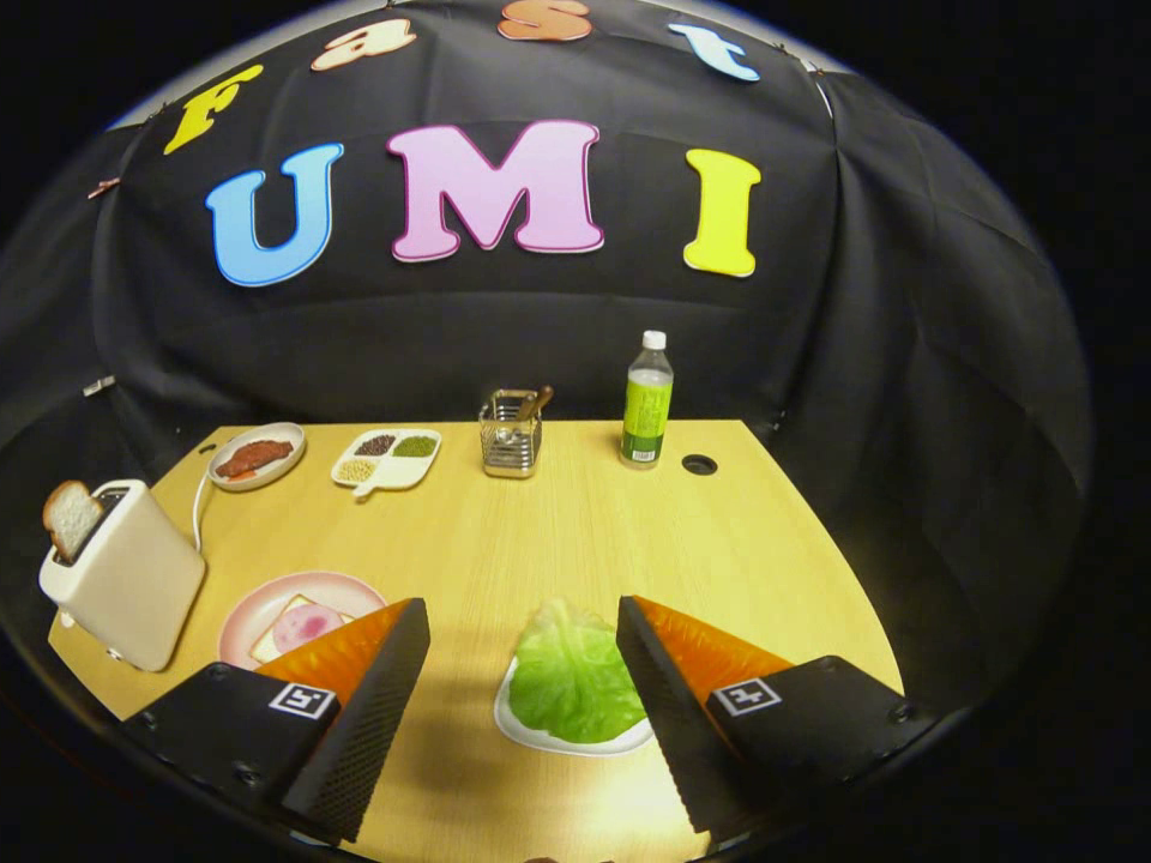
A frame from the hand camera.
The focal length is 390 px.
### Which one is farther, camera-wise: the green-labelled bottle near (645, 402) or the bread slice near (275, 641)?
the green-labelled bottle

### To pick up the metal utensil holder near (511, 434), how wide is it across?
85 mm

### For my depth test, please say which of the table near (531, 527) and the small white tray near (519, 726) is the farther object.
the table

